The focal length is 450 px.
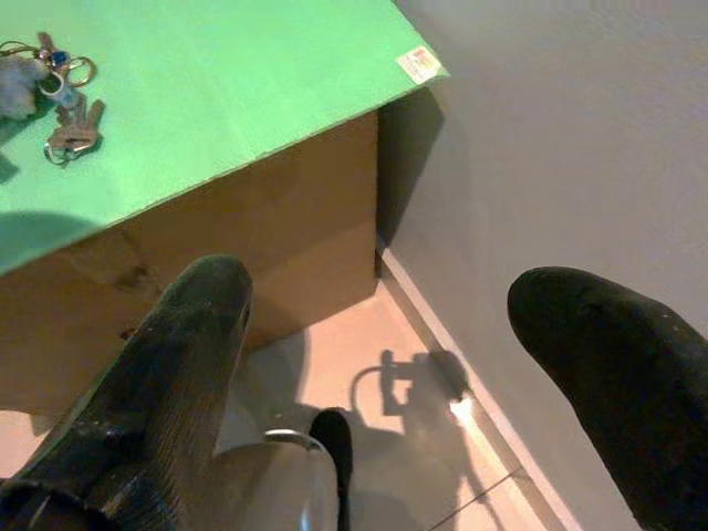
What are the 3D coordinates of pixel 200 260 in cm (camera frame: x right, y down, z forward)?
(-3.3, -0.1, 9.9)

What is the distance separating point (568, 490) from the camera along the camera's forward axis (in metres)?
0.57

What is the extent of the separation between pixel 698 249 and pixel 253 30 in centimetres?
33.0

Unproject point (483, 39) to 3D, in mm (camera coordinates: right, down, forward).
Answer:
(93, -156, 306)

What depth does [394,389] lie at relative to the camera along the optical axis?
0.75m

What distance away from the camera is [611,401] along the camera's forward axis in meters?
0.07

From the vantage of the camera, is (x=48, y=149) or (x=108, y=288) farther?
(x=108, y=288)

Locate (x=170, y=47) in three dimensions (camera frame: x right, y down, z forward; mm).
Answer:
(-135, -165, 338)

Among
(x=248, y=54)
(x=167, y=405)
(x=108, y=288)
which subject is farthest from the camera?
(x=108, y=288)

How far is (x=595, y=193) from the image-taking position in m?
0.29

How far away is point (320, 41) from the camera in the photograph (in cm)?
33.4

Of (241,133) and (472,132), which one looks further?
(472,132)

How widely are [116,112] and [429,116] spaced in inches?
10.30

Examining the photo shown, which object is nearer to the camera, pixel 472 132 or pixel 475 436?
pixel 472 132

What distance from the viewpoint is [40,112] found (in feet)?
1.04

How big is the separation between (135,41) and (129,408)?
0.37m

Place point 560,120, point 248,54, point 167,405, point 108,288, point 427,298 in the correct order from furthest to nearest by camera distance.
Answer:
point 427,298 → point 108,288 → point 248,54 → point 560,120 → point 167,405

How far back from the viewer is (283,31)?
340mm

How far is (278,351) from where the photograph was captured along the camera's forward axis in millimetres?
785

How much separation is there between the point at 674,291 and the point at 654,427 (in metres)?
0.26

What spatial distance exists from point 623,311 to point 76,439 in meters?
0.08

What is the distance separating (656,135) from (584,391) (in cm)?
21.1

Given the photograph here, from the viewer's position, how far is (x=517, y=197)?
0.37 metres
